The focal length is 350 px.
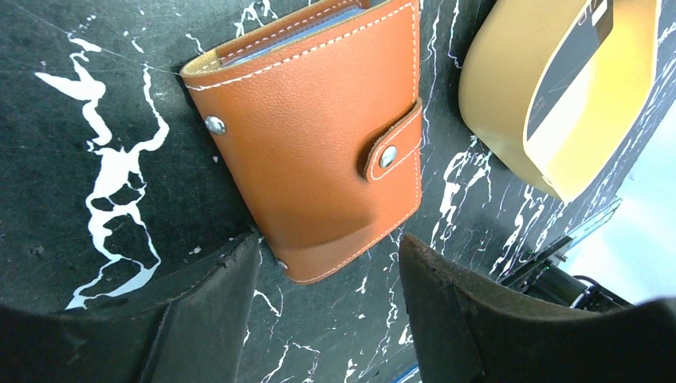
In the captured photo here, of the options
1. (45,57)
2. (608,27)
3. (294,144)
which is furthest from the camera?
(608,27)

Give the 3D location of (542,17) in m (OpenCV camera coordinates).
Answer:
(0.086, -0.072, 0.140)

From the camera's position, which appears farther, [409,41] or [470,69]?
[470,69]

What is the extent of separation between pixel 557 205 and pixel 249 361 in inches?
15.65

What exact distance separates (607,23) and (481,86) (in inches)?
3.83

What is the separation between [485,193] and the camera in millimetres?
270

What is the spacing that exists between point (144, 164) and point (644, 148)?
0.735 meters

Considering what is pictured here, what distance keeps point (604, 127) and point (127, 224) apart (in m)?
0.331

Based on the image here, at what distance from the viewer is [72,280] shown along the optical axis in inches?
4.43

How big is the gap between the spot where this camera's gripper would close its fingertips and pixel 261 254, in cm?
3.3

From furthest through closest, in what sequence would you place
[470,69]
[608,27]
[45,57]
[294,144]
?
[608,27]
[470,69]
[294,144]
[45,57]

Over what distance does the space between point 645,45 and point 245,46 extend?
0.795 feet

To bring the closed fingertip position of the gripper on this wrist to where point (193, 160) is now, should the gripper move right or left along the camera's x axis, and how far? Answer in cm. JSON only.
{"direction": "left", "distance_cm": 4.5}

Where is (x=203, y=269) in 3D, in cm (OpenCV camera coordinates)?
(-3.6, 2.1, 9.6)

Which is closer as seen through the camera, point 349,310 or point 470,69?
point 470,69

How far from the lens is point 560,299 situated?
0.458 m

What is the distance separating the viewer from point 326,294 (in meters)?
0.207

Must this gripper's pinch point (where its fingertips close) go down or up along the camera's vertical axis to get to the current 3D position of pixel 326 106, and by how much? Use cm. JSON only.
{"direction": "up", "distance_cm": 4.6}

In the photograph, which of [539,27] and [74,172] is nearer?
[74,172]

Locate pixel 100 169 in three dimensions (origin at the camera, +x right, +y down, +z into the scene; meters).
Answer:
(-0.068, -0.007, 0.101)

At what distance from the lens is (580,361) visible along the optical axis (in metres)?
0.045

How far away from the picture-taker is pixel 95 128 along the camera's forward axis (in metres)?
0.095

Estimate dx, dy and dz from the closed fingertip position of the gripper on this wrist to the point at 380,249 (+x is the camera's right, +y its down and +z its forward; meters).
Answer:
(0.033, 0.017, 0.069)

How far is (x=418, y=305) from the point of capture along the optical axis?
115 millimetres

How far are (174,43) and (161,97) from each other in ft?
0.052

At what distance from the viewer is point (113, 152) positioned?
0.101 m

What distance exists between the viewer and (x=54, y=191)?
97 mm
